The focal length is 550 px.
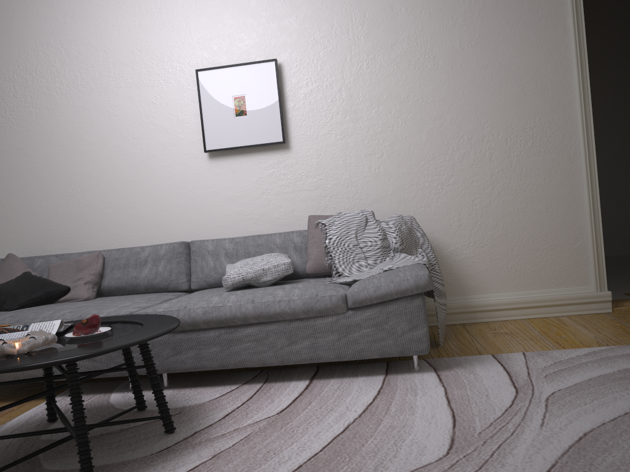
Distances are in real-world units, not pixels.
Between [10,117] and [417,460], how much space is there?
12.7ft

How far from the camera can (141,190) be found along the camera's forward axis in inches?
154

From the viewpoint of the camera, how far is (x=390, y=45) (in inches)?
145

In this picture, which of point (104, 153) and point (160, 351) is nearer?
point (160, 351)

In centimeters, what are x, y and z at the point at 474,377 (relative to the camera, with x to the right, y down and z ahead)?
(63, 64, 247)

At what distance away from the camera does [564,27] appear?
3.54 m

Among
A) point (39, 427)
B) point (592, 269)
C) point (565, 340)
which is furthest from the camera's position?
point (592, 269)

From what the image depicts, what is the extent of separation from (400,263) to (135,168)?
211 cm

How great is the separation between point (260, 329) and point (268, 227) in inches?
50.0

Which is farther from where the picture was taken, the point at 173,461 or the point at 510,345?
the point at 510,345

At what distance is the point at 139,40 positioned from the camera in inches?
153

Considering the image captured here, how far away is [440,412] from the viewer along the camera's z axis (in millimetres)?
2098

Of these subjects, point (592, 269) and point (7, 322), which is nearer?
point (7, 322)

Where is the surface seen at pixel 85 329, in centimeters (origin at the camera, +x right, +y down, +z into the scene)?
(-96, 36, 210)

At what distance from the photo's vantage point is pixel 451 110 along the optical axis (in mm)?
3647

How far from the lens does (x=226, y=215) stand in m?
3.86

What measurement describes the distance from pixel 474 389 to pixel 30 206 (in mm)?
3443

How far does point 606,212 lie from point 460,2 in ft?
13.9

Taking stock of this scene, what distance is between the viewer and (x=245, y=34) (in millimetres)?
3787

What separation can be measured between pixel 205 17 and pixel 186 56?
0.99 feet

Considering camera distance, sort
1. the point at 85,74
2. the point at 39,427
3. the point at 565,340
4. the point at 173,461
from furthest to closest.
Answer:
the point at 85,74
the point at 565,340
the point at 39,427
the point at 173,461

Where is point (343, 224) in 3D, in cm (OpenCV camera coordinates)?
(4, -8, 329)

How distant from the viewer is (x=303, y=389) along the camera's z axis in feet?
8.39
